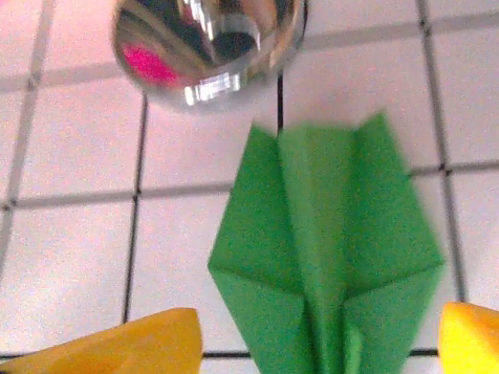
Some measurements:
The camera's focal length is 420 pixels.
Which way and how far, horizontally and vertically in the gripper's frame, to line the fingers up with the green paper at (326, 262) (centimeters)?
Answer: right 0.7; down 6.9
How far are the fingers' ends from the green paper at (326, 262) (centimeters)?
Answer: 13.1
